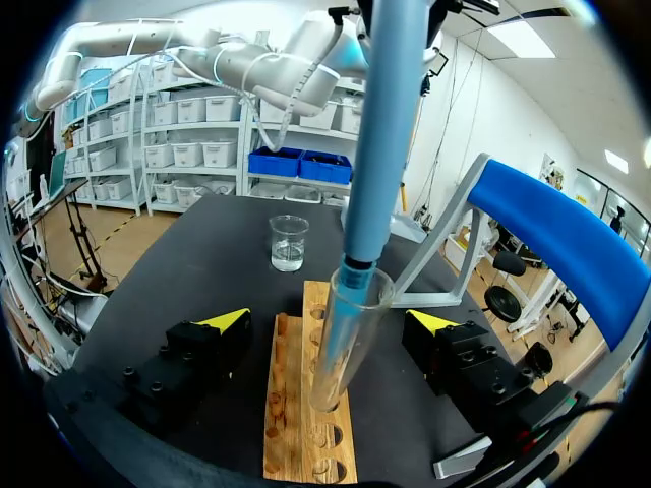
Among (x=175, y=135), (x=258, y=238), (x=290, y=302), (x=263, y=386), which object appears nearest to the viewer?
(x=263, y=386)

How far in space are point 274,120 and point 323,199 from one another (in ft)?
2.934

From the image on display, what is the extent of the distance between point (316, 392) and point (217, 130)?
7.586 ft

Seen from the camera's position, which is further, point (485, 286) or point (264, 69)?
point (485, 286)

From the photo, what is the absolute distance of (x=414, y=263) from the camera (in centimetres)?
30.1

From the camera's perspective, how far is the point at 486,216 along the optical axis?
0.841ft

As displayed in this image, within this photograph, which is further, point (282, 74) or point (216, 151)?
point (216, 151)

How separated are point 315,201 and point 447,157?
5.632 feet

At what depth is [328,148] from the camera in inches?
82.50

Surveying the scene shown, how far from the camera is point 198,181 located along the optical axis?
184.1 centimetres

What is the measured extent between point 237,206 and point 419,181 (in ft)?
7.497

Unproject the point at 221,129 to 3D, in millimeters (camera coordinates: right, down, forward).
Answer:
(-1085, -1080, 1749)

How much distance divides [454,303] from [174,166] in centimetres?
228.3

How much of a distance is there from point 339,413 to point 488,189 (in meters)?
0.279

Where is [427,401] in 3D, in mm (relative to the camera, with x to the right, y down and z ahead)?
(122, 205, 189)

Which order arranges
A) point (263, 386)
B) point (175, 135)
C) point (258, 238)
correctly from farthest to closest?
point (175, 135), point (258, 238), point (263, 386)

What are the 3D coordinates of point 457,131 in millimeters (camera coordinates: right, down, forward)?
(1548, -1290, 2041)

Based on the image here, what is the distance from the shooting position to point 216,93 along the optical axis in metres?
1.584

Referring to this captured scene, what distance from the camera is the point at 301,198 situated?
6.738 ft

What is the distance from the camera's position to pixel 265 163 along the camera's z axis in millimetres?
1595

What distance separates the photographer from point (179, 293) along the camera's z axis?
0.270 m

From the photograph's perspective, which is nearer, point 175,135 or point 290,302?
point 290,302

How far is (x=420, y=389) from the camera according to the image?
0.671ft
